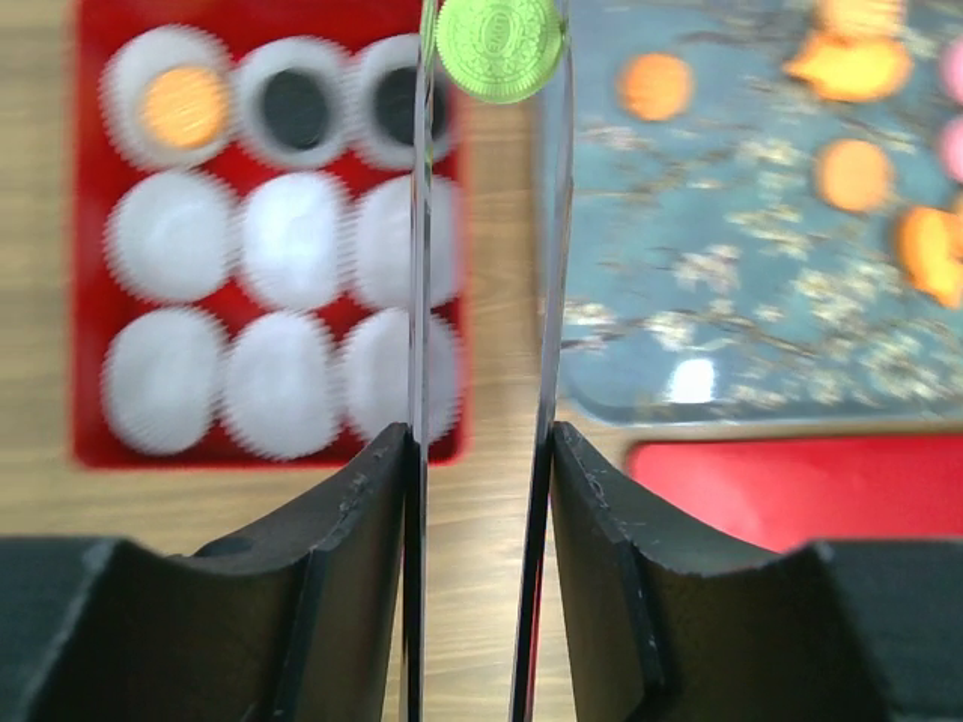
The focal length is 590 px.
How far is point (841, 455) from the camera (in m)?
0.361
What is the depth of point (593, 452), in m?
0.119
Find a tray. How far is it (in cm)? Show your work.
Position in the image: (738, 307)
Opposite edges: (574, 218), (893, 218)
Span in the image = 893 - 574 = 319 px
Real span ≈ 19.9 cm
Distance = focal length * real span / span in the image = 590 * 19.9 / 319 = 36.8 cm
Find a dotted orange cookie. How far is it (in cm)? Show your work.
Position in the image: (656, 78)
Opposite edges: (619, 87), (692, 87)
Span in the image = 692 - 619 = 73 px
Real span ≈ 4.6 cm
Distance = focal length * real span / span in the image = 590 * 4.6 / 73 = 37.2 cm
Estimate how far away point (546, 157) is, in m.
0.357
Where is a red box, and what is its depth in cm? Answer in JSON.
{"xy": [101, 187], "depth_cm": 31.8}
